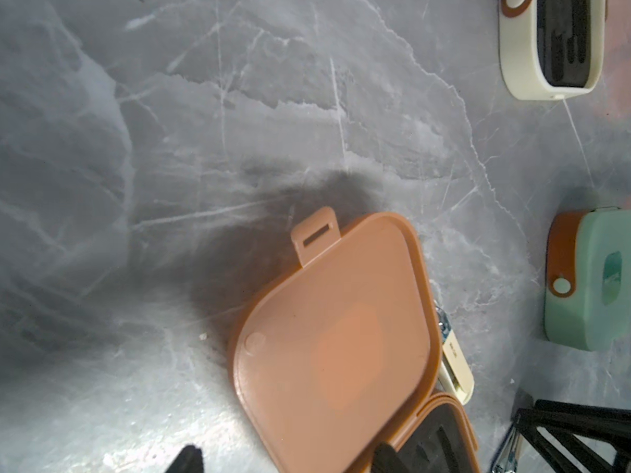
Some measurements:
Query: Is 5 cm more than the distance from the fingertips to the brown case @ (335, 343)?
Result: no
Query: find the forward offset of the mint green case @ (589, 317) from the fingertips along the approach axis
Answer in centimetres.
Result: 16.4 cm
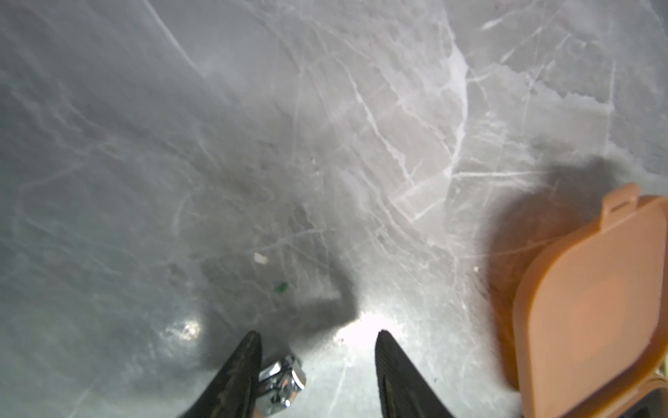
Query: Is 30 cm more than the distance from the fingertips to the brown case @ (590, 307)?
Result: yes
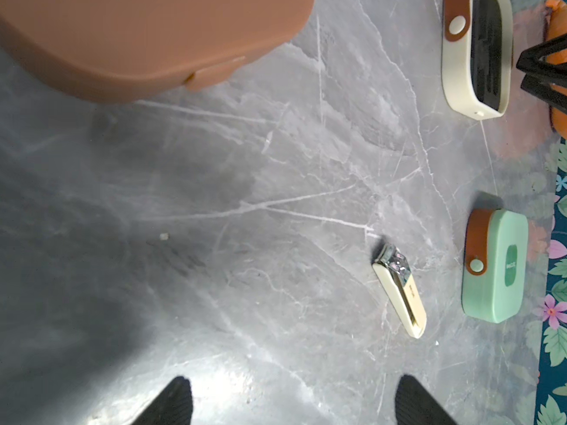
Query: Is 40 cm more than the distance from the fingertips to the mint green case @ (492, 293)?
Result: yes
